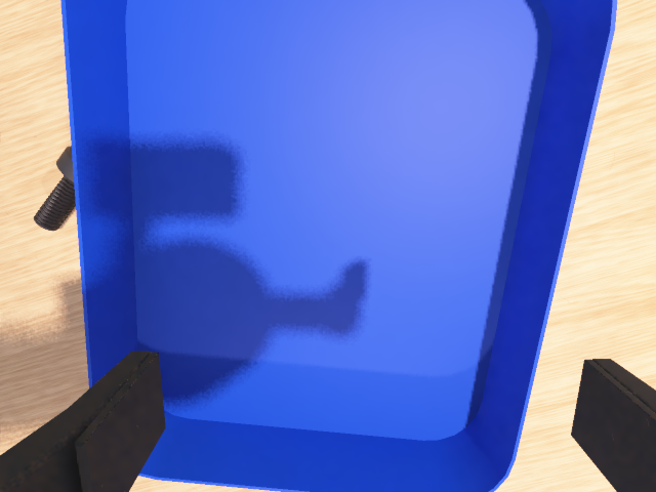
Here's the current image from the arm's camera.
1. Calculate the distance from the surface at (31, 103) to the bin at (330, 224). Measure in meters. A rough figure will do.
0.21
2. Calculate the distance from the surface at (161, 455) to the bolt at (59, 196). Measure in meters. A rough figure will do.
0.18
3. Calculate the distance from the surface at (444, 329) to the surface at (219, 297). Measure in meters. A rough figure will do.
0.16
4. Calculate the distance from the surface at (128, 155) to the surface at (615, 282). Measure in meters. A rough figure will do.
0.34
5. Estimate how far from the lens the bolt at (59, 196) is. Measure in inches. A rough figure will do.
10
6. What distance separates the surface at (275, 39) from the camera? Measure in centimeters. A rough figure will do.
25
